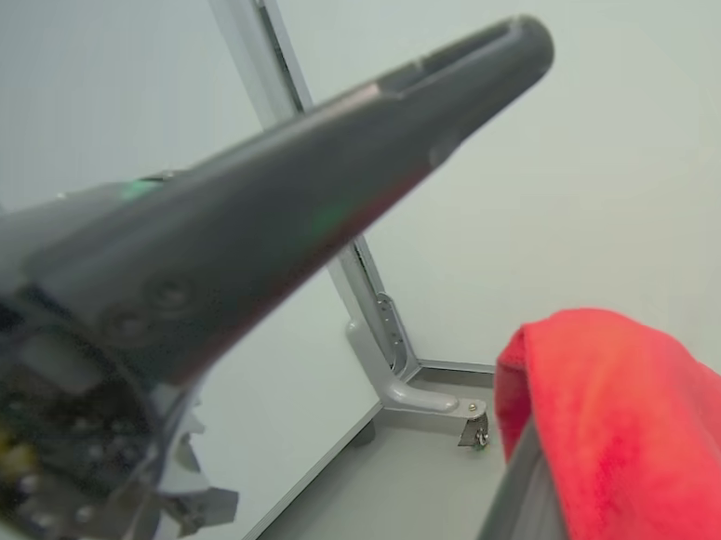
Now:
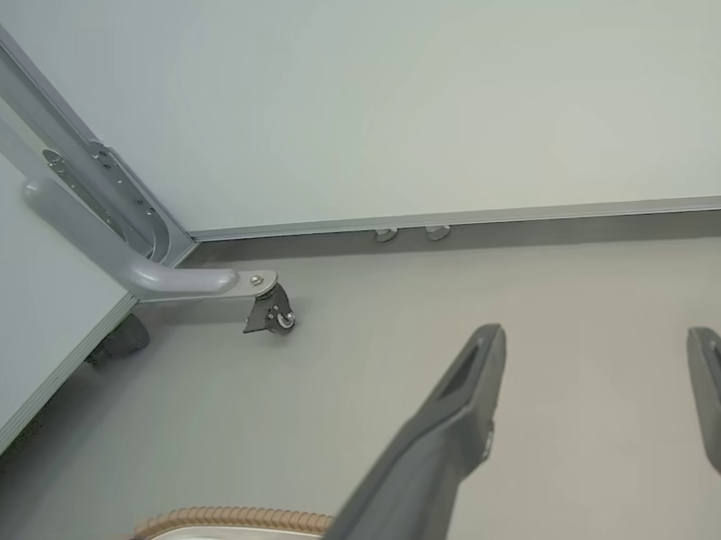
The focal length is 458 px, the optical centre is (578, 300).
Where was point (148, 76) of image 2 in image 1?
[438, 264]
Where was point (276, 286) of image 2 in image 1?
[484, 413]
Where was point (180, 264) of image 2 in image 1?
[409, 382]
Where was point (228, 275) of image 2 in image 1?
[452, 400]
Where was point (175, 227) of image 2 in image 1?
[411, 354]
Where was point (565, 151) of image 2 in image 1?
[715, 346]
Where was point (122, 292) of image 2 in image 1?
[376, 400]
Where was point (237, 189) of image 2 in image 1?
[466, 337]
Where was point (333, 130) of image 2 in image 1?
[549, 311]
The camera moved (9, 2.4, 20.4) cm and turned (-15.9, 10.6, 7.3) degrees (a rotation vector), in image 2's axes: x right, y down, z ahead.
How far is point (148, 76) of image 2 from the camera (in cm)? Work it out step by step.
In image 1: (438, 264)
Lens distortion: too large to triangulate
Depth ≈ 51.4 cm
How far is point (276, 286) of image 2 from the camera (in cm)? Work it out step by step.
In image 1: (484, 413)
Lens distortion: small
Without the rotation = (484, 413) rotated by (15.9, -10.6, -7.3) degrees = (403, 303)
Disparity in x = 403 - 276 = 127 px
Pixels from centre = 403 - 578 = -175 px
Depth = (focal length · move right - pixels from centre · move ahead) / disparity = (458 · 9 - (-175) · 20.4) / 127 = (4122 - (-3570)) / 127 = 7692 / 127 = 60.6 cm
